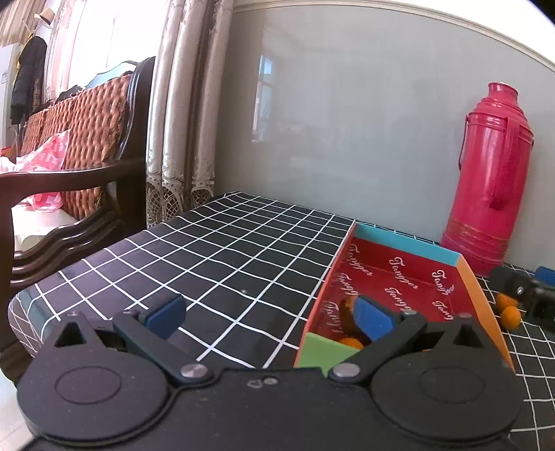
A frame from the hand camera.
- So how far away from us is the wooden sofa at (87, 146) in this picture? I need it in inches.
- 25.8 inches
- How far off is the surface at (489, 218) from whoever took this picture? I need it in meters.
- 0.325 meters
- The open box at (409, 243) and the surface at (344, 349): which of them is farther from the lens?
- The open box at (409, 243)
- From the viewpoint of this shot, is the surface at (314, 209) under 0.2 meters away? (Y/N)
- N
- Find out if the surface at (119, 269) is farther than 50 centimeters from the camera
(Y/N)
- N
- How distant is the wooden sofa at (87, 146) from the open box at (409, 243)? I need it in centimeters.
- 91.5 centimeters
